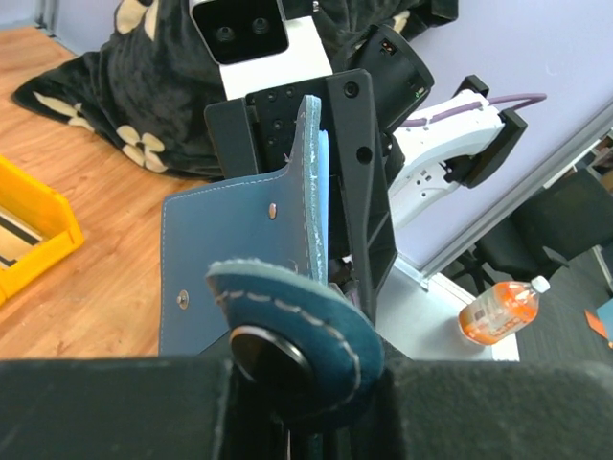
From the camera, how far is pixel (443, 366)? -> 0.034 m
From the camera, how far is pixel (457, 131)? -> 0.433 m
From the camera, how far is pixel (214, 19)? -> 0.196 m
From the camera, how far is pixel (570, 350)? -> 2.921 m
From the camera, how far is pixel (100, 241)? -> 0.606 m
